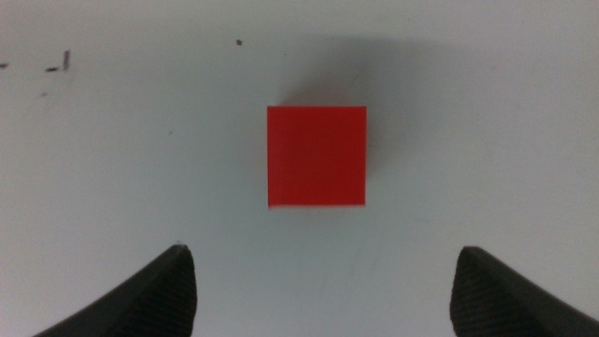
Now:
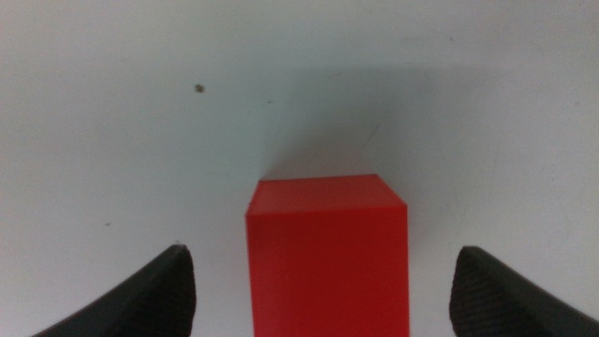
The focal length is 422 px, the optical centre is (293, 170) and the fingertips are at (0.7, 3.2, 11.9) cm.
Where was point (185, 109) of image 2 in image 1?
[228, 56]
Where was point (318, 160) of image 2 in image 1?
[315, 97]
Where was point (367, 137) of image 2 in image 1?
[349, 83]
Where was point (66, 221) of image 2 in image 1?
[143, 129]
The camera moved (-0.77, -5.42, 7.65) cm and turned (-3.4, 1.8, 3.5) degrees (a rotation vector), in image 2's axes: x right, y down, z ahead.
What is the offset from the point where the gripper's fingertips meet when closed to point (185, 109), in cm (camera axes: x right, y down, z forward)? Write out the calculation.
Match in image 1: (228, 56)
Lens distortion: small
With the camera's turn undone = (228, 56) rotated by (3.4, -1.8, -3.5) degrees = (205, 33)
Disparity in y = 33 - 109 = -76 px
Pixels from centre = 33 - 170 = -137 px
Depth = (focal length * move down - pixels from centre * move ahead) / disparity = (422 * (-5.42) - (-137) * 7.65) / (-76) = (-2287.24 - (-1048.05)) / (-76) = -1239.19 / (-76) = 16.3 cm
Right of the camera = (x - centre x) * depth / focal length = (185 - 293) * 16.3 / 422 = -4.2 cm
Down from the camera = (y - centre y) * depth / focal length = (109 - 170) * 16.3 / 422 = -2.4 cm
From the fingertips = (right, down, depth) - fingertips = (-4.2, -2.4, 16.3) - (0.7, 3.2, 11.9) = (-4.9, -5.6, 4.4) cm
Between the fingers? no
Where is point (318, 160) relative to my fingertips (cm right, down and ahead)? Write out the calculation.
Match in image 1: (315, 97)
Lens distortion: small
With the camera's turn undone = (315, 97) rotated by (3.4, -1.8, -3.5) degrees = (297, 70)
Disparity in y = 70 - 160 = -90 px
Pixels from centre = 70 - 170 = -100 px
Depth = (focal length * move down - pixels from centre * move ahead) / disparity = (422 * (-5.42) - (-100) * 7.65) / (-90) = (-2287.24 - (-765)) / (-90) = -1522.24 / (-90) = 16.9 cm
Right of the camera = (x - centre x) * depth / focal length = (318 - 293) * 16.9 / 422 = 1.0 cm
Down from the camera = (y - centre y) * depth / focal length = (160 - 170) * 16.9 / 422 = -0.4 cm
From the fingertips = (right, down, depth) - fingertips = (1.0, -0.4, 16.9) - (0.7, 3.2, 11.9) = (0.3, -3.6, 5.0) cm
Between the fingers? no
